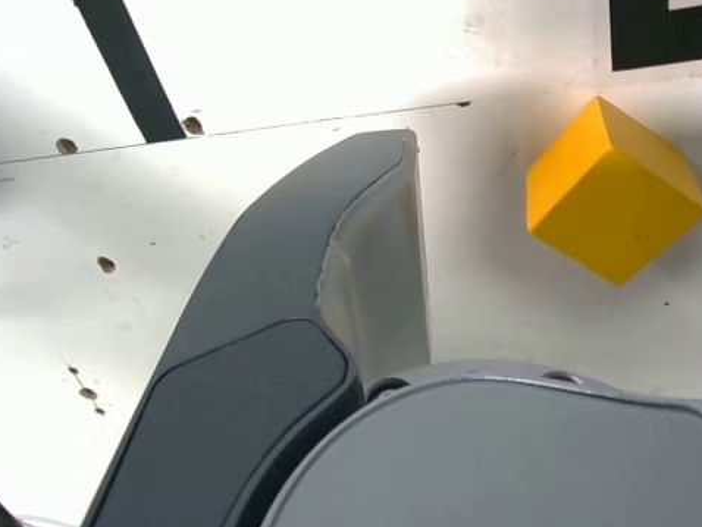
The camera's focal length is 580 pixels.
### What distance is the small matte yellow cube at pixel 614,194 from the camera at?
17.6 cm.

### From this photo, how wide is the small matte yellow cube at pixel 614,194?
5.2 cm.

